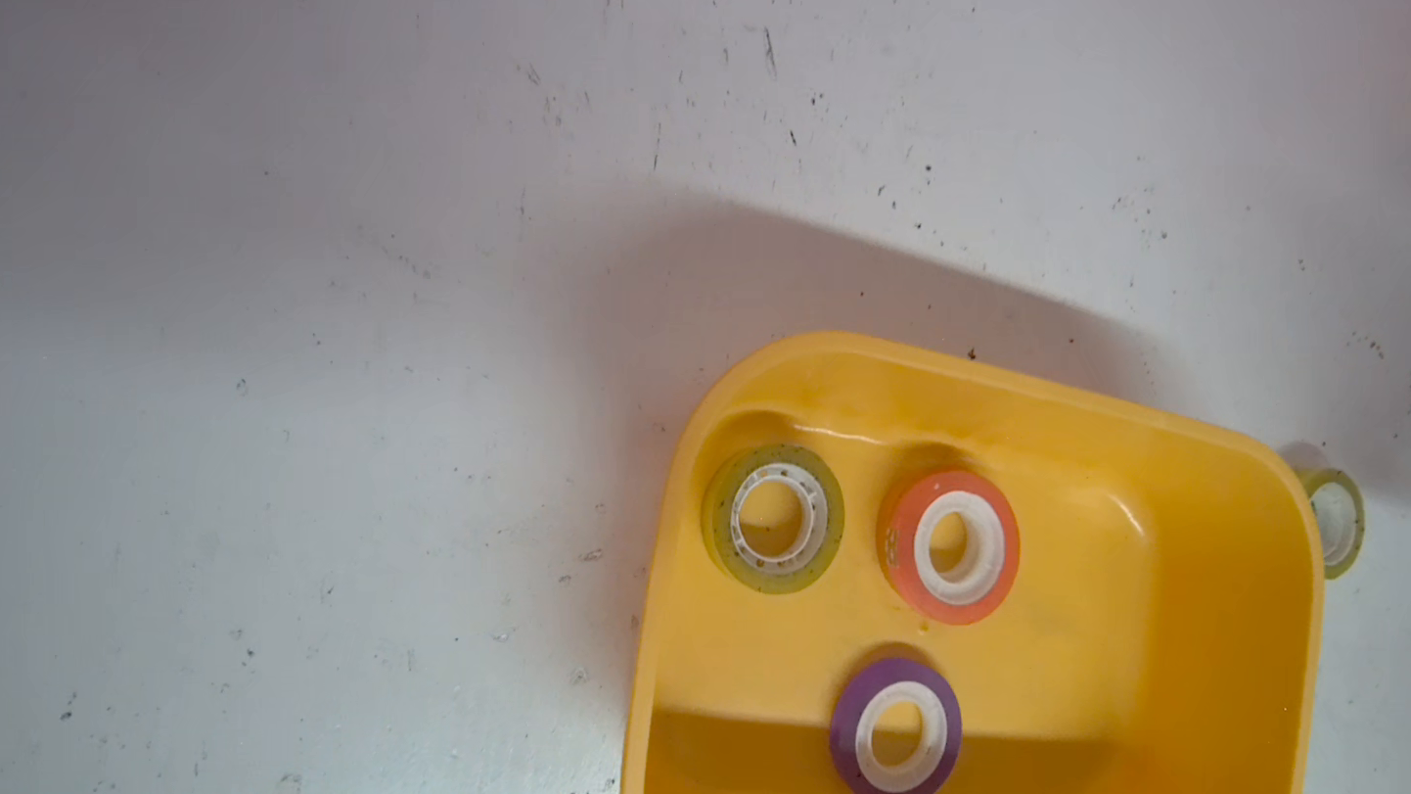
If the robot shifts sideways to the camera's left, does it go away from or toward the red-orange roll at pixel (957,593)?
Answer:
away from
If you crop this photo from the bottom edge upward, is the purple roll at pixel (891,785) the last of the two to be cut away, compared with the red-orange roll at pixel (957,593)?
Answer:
no
